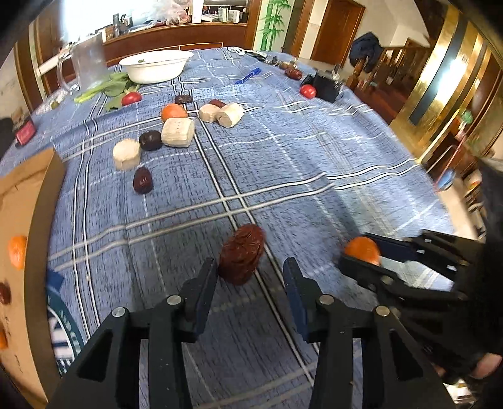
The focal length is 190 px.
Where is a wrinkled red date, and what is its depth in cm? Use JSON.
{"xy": [241, 253], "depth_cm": 12.0}
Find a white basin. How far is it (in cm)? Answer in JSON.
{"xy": [155, 65], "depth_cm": 23.4}
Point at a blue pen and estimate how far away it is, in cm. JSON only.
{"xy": [248, 76], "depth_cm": 32.3}
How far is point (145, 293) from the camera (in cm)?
11.8
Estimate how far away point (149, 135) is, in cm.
17.4
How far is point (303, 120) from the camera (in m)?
0.256
